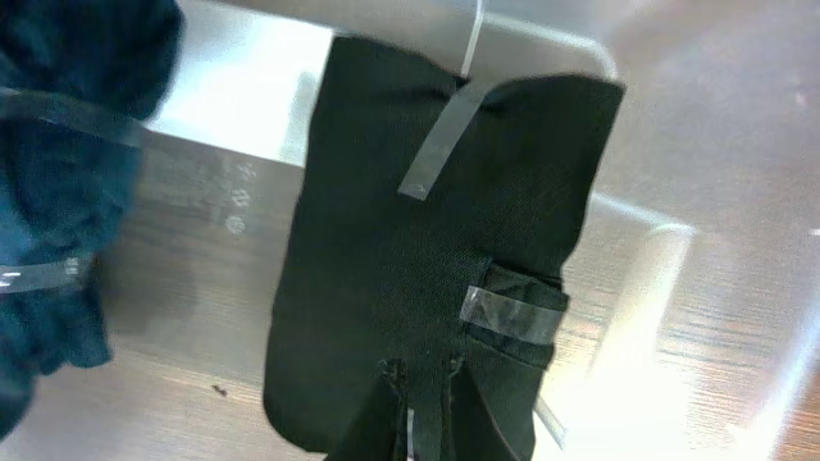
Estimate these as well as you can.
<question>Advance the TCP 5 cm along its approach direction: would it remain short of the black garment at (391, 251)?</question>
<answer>yes</answer>
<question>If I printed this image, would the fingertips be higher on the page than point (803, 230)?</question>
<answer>no</answer>
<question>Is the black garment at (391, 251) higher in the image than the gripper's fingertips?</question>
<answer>yes</answer>
